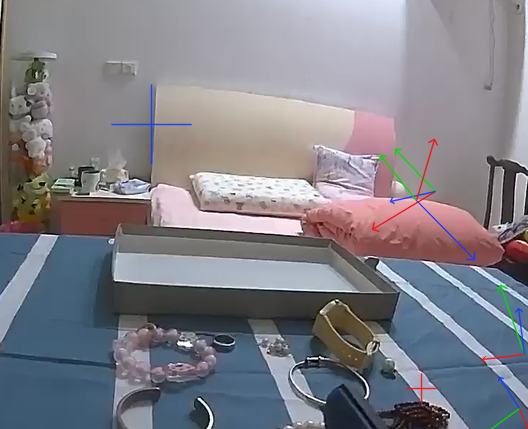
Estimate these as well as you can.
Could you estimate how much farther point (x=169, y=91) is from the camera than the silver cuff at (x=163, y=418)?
My estimate is 6.7 ft.
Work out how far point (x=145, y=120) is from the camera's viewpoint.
Its depth is about 7.8 ft.
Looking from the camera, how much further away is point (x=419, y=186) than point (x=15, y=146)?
Around 3.0 ft deeper.
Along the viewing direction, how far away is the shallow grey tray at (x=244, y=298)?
1.5 ft or so.
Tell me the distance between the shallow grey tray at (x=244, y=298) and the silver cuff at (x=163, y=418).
Approximately 0.6 ft.
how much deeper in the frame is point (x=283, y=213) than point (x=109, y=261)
Around 5.3 ft, I think.
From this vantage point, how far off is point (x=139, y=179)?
That's 7.9 ft.
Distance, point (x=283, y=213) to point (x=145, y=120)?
~3.0 ft
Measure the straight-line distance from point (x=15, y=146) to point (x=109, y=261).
Roughly 6.2 ft in a straight line.
